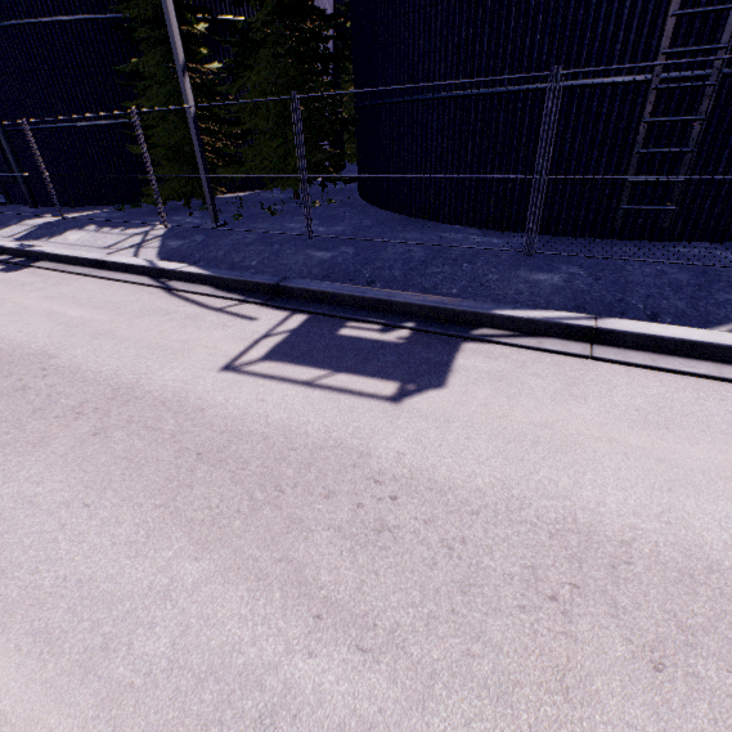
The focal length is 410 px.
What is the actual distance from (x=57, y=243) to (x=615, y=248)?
51.1ft

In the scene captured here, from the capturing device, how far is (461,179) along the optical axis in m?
10.4

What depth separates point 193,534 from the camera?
10.6ft

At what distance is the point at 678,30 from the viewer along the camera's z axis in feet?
23.8

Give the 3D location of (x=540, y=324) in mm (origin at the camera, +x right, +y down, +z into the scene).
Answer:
(2361, -563, 5636)

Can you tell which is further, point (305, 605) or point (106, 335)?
point (106, 335)

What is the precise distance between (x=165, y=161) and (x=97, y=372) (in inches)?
464

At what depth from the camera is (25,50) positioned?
46.6 ft

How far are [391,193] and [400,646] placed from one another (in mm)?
12272

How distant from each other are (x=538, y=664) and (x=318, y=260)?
26.1 feet

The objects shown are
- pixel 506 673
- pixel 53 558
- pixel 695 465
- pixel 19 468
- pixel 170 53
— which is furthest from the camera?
pixel 170 53

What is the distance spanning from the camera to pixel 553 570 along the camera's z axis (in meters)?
2.88

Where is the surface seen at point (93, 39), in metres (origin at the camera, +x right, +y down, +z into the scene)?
(-9.60, -11.50, 14.07)

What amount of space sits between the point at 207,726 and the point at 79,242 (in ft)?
47.5

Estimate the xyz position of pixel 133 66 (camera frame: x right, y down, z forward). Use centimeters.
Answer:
(-750, -965, 1292)

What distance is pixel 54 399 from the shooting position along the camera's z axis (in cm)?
490

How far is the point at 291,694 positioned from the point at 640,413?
3993mm

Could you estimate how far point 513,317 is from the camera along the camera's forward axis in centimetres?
574

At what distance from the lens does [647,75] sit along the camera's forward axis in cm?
767

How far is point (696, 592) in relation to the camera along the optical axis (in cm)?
273

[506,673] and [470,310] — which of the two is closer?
[506,673]

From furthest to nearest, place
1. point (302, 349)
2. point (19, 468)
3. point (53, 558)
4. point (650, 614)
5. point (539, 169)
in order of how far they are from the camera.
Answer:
point (539, 169) > point (302, 349) > point (19, 468) > point (53, 558) > point (650, 614)

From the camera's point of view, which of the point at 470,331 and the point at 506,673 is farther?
the point at 470,331
